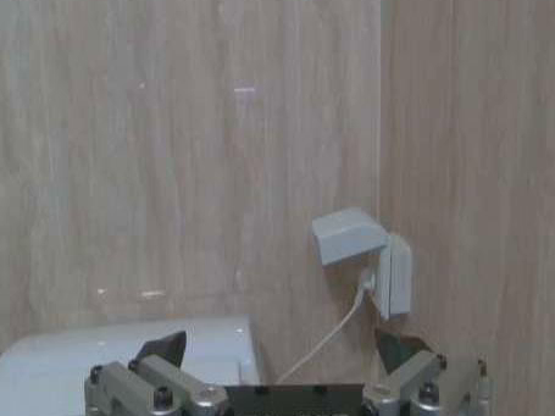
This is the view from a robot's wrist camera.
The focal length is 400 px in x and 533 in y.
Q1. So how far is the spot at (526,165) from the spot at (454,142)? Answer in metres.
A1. 0.130 m

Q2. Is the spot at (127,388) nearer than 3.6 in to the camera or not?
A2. no

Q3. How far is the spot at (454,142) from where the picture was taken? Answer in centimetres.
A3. 53.0 cm

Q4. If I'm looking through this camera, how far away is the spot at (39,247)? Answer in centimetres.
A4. 73.6 cm

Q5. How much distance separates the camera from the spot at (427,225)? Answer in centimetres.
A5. 60.3 cm

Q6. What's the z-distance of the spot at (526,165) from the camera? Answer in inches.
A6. 16.0 in

